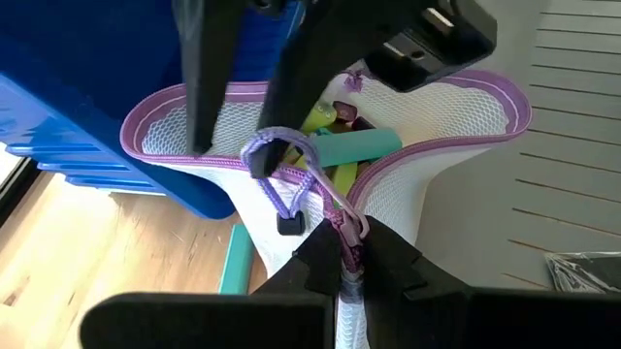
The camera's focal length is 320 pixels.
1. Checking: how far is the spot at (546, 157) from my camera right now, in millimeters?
312 mm
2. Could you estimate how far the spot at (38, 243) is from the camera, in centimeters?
38.0 cm
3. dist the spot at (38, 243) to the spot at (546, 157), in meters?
0.584 m
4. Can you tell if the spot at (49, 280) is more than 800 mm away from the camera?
nope
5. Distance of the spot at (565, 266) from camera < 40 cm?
yep
